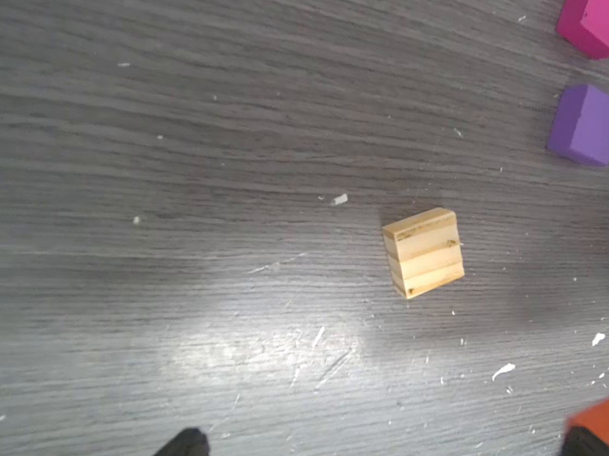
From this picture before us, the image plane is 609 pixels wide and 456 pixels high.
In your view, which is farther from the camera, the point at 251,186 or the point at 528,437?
the point at 528,437

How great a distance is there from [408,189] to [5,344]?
15.2 centimetres

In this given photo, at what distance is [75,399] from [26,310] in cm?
3.4

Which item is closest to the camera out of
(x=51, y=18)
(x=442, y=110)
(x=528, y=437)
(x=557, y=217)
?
(x=51, y=18)

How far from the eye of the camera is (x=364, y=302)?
16.3cm

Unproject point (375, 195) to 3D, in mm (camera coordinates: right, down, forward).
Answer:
(32, -13, 156)

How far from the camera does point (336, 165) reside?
0.15 metres

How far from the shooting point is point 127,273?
14.4cm

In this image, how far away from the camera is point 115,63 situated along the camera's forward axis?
0.434 feet

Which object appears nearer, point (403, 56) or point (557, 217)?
point (403, 56)

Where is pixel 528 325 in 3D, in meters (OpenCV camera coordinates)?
(0.127, 0.052, 0.186)

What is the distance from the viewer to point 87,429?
15.2 cm

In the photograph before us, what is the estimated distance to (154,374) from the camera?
0.15m

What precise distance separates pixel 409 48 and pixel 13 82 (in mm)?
131

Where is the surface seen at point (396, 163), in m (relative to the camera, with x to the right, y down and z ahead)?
(0.041, -0.026, 0.155)

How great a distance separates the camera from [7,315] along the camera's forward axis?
0.14 metres

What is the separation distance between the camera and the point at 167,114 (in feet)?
0.45

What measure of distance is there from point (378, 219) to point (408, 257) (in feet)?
0.07

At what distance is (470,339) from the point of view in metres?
0.18

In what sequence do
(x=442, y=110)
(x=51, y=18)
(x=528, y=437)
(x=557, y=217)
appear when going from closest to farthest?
1. (x=51, y=18)
2. (x=442, y=110)
3. (x=557, y=217)
4. (x=528, y=437)

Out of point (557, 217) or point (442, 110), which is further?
point (557, 217)

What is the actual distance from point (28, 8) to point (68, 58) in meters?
0.01

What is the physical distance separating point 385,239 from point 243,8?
0.10 meters
